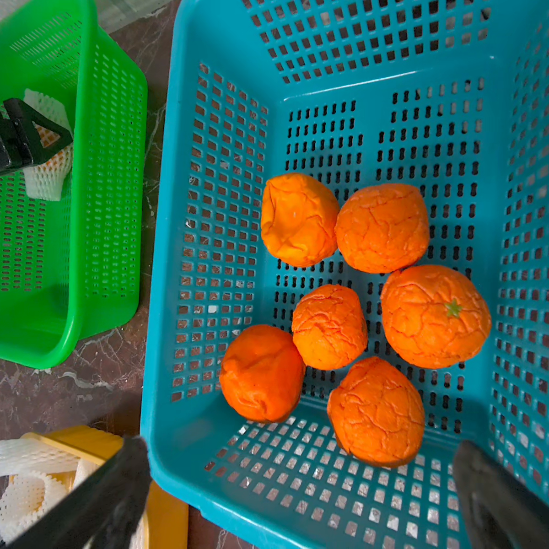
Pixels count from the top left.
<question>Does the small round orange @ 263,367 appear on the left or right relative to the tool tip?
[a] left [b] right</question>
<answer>[a]</answer>
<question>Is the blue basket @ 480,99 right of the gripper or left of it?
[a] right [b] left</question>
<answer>[a]</answer>
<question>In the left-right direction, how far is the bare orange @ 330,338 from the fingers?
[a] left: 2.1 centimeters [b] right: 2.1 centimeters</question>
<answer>[b]</answer>
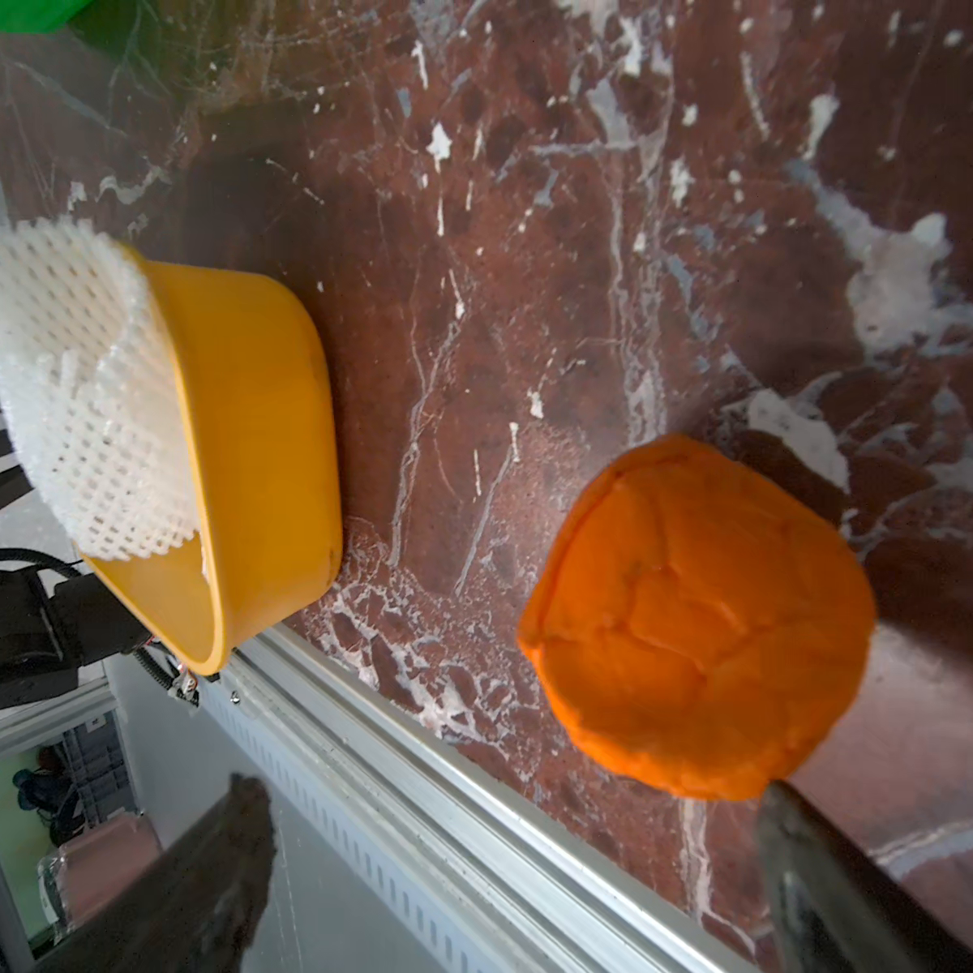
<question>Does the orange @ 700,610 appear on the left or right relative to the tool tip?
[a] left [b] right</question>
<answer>[b]</answer>
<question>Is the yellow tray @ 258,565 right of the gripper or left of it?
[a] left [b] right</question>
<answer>[a]</answer>
